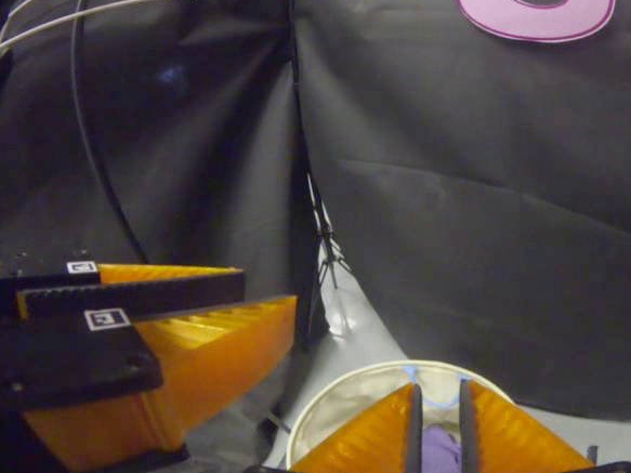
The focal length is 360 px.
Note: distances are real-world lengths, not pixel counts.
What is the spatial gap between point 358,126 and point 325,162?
0.144m

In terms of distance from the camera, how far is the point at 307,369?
4.309 feet

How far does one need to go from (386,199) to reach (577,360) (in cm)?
55.1

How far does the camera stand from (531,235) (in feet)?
1.547

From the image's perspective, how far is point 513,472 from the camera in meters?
0.061

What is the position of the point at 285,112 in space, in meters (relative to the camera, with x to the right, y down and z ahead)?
(-0.083, -0.304, 0.719)

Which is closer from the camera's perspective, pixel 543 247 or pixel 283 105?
pixel 543 247

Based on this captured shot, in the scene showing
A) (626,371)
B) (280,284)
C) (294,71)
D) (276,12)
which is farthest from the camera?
(280,284)

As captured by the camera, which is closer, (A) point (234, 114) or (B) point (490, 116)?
(B) point (490, 116)

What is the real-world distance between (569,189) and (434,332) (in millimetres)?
516

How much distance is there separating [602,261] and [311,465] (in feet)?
1.763

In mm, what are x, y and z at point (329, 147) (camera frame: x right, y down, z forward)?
(22, -213, 719)

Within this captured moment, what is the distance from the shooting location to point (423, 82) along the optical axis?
0.498 meters

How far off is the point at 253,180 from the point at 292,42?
0.349m

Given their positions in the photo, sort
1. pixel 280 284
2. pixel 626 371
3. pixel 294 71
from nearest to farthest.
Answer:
pixel 626 371 < pixel 294 71 < pixel 280 284

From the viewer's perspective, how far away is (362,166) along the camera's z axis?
0.676 metres

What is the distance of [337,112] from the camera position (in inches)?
25.95

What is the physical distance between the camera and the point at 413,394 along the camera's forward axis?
0.389ft

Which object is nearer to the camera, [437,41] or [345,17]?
[437,41]

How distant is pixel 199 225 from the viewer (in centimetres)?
69.6

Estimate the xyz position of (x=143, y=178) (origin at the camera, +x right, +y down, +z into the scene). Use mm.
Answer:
(-333, -119, 586)

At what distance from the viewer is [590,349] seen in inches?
18.43

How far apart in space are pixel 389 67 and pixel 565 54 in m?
0.298
